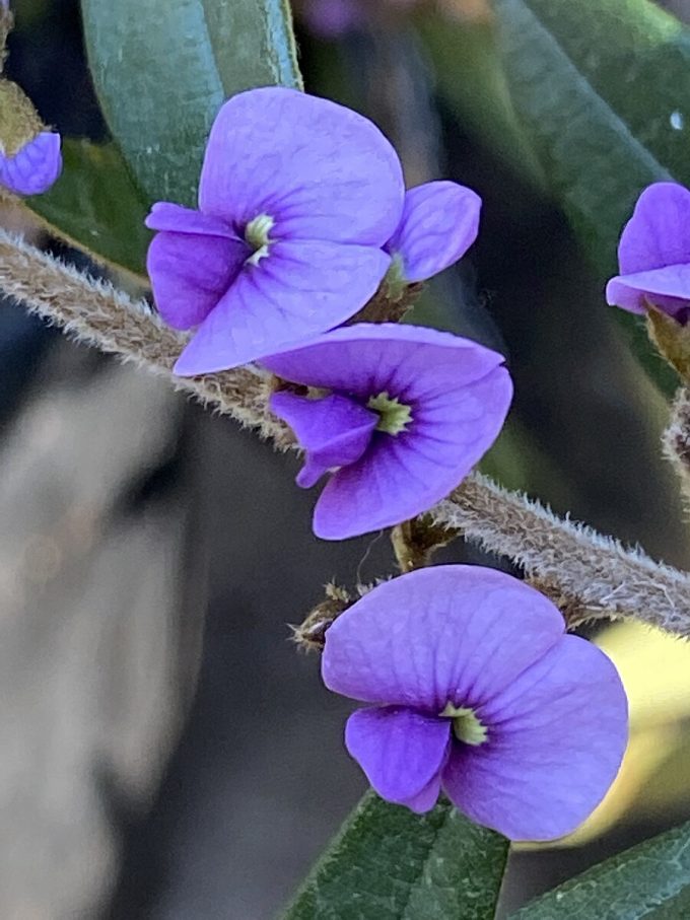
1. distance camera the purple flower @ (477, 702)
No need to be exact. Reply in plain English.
It's roughly 7 centimeters from the lens.
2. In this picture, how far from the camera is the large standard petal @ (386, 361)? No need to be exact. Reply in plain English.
Roughly 7 centimeters from the viewpoint.
